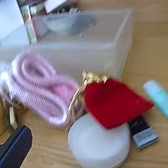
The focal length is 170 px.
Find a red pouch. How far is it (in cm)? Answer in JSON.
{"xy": [113, 102], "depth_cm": 20.5}
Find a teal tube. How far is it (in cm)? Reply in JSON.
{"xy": [163, 99], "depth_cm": 21.9}
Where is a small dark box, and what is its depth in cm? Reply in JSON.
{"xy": [142, 131], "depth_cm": 19.1}
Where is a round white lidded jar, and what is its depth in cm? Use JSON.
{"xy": [100, 147], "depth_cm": 15.8}
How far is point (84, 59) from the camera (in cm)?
24.3
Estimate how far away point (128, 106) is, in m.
0.204
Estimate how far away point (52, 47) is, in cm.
24.3
